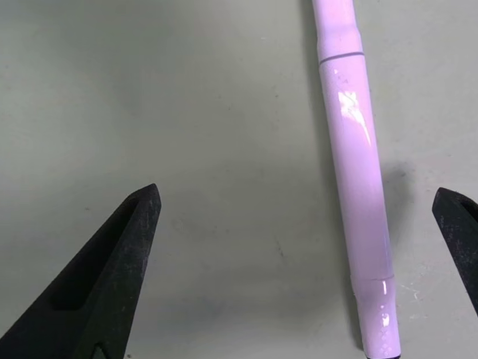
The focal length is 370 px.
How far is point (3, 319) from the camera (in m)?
0.16
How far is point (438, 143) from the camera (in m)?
0.14
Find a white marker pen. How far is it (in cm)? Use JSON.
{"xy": [359, 188], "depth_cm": 13.5}
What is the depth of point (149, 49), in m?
0.14
